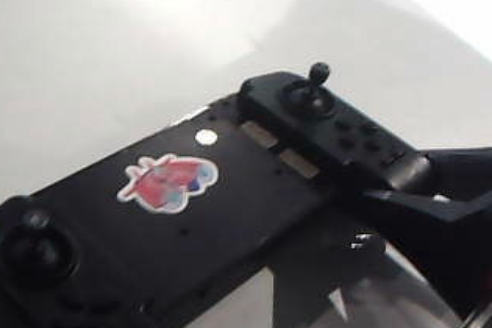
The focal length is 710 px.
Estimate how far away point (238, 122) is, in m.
0.366
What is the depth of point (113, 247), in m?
0.296
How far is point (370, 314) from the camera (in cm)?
34.3
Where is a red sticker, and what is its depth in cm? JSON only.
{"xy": [163, 185], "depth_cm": 32.6}
